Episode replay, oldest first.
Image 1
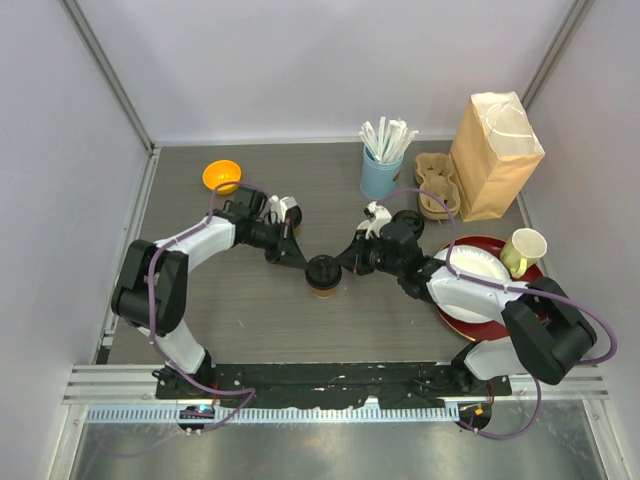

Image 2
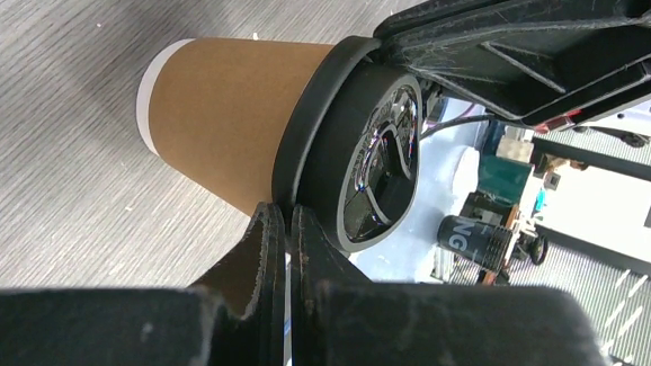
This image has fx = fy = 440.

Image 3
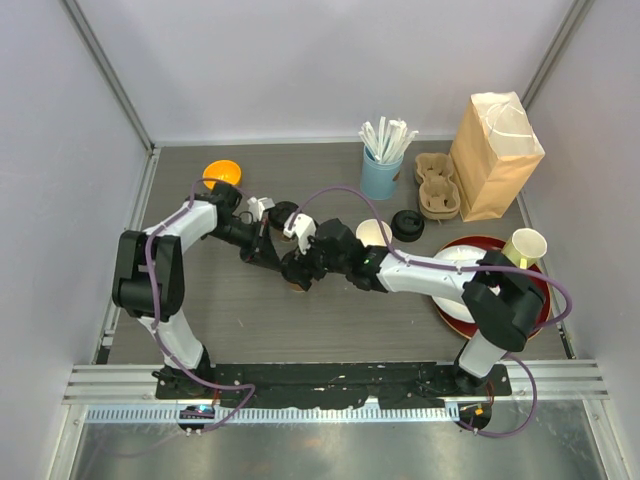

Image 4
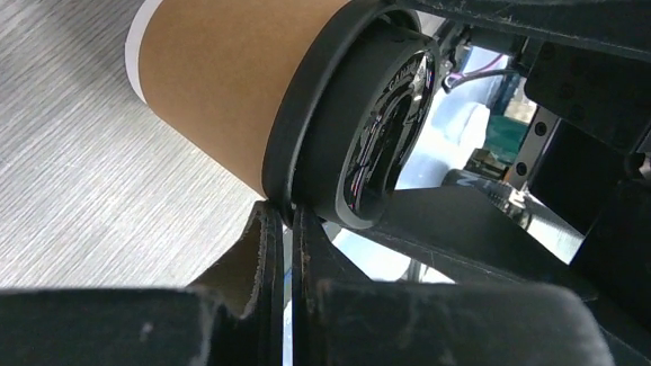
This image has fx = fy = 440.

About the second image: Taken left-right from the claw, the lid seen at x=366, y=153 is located 2.8 centimeters right.
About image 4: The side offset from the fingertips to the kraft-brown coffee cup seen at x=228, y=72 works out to 1.7 centimeters left.
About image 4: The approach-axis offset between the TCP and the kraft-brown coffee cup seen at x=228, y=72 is 2.7 centimeters.
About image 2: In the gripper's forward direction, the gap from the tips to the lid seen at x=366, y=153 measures 1.3 centimeters.
